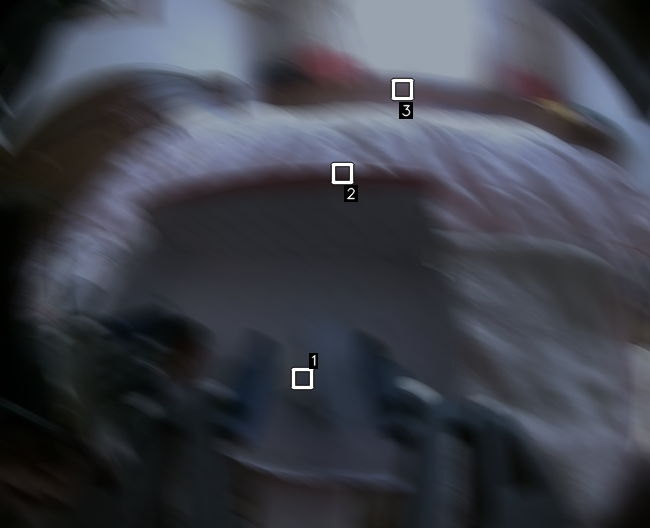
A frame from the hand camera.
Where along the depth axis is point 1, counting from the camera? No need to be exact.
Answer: Around 13 centimetres
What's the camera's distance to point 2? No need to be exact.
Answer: Around 15 centimetres
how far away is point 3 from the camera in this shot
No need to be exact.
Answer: Around 158 centimetres
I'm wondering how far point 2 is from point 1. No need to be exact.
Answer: Around 13 centimetres
